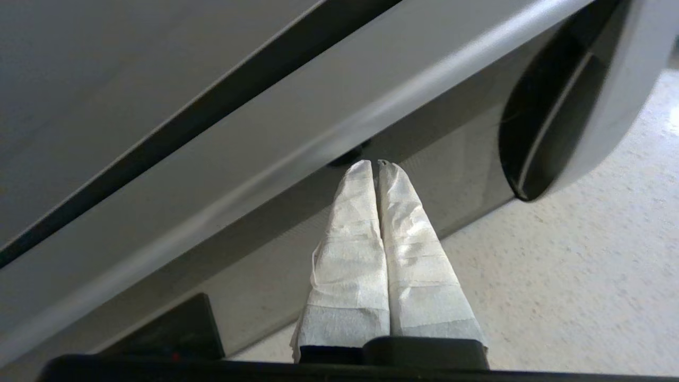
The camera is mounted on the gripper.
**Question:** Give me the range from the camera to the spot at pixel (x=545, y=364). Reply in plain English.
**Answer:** Approximately 28.6 cm.

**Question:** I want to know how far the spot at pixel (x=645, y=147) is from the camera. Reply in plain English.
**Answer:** 30.5 cm, roughly.

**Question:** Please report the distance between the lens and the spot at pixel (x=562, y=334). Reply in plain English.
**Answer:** 28.8 cm from the camera.

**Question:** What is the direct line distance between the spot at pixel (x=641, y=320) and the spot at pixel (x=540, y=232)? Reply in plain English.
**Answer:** 9.8 cm

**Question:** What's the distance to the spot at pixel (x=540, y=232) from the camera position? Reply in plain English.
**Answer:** It's roughly 31.4 cm from the lens.

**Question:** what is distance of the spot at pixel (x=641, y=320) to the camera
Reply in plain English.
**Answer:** It's 27.5 cm away.

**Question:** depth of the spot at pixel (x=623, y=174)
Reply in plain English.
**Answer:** About 30.5 cm from the camera.

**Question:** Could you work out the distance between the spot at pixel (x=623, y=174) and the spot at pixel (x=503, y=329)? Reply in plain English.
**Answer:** I'd say 17.7 cm.

